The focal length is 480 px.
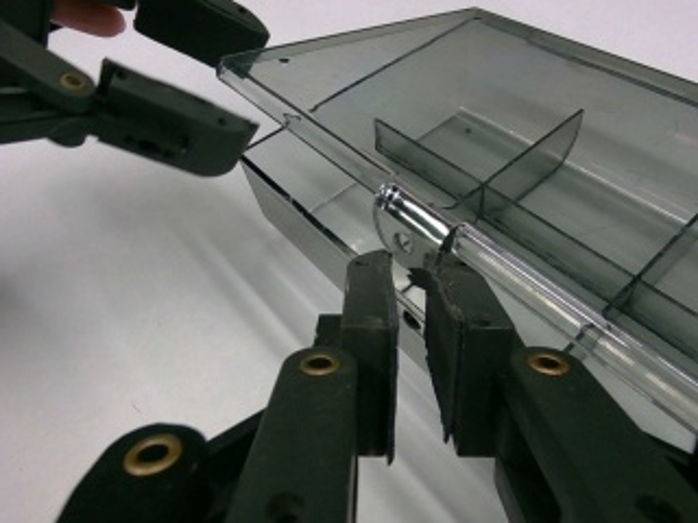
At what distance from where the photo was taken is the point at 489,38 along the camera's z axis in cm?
20.2

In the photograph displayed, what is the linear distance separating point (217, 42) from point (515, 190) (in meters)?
0.13

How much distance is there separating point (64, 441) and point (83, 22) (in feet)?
0.47

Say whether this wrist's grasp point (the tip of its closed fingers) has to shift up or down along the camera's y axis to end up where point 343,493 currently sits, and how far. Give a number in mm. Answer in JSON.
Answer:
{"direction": "down", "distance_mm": 17}

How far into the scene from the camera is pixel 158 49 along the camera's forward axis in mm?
333

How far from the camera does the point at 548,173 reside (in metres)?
0.20

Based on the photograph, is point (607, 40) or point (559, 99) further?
point (607, 40)

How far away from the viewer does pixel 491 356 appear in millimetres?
69

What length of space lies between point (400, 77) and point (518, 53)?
51mm

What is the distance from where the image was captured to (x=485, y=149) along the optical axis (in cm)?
21.7

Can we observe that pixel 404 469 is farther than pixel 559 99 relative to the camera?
No

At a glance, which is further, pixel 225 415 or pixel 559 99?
pixel 559 99

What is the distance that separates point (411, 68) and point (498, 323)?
158 millimetres

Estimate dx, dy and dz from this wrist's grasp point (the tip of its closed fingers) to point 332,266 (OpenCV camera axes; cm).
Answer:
(-1.9, -0.4, 5.2)

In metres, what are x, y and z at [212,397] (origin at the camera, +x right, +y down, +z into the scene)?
(-0.046, 0.046, 0.163)

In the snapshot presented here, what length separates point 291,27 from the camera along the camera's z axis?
0.33 m

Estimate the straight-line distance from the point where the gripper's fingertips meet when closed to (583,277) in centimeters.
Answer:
7.6

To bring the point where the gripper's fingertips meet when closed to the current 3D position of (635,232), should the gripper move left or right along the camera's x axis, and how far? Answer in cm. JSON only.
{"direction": "right", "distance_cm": 9.6}

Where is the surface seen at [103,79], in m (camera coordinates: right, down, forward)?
(-0.064, -0.047, 0.125)

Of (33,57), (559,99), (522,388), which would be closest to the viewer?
(522,388)

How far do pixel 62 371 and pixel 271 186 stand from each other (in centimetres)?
10.6

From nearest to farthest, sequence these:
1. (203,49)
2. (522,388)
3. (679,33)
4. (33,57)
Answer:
1. (522,388)
2. (33,57)
3. (203,49)
4. (679,33)

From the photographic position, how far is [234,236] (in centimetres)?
20.8

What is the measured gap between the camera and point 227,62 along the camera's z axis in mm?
162

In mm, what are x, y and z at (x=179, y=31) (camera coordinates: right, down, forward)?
(-59, -81, 168)

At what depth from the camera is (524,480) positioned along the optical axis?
6.4 centimetres

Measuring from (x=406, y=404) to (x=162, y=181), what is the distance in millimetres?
167
